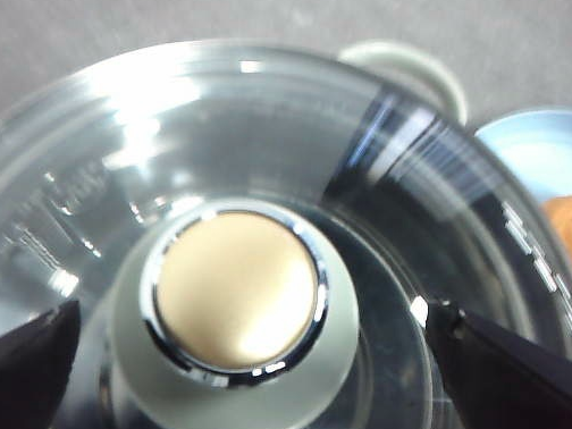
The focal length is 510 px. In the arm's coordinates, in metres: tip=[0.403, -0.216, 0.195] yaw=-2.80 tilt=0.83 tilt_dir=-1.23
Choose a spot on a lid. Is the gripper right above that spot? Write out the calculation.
Lid: pixel (100, 198)
Spot straight below the gripper: (255, 314)
Offset right in the image ≈ -0.068 m
Offset up in the image ≈ 0.073 m
Image right, in the arm's axes = (cos(yaw), sin(yaw)) = (cos(-2.80), sin(-2.80)) = (-0.942, -0.335)
Image up, in the arm's axes = (-sin(yaw), cos(yaw)) = (0.335, -0.942)
Move = offset right × image right + offset up × image up = -0.068 × (-0.942, -0.335) + 0.073 × (0.335, -0.942) = (0.089, -0.046) m
New position = tip + move = (0.403, -0.216) + (0.089, -0.046) = (0.492, -0.262) m
Length of the move = √(0.089² + (-0.046)²) = 0.100 m
Lined up (within 0.02 m)? 0.100 ≥ 0.02, so no
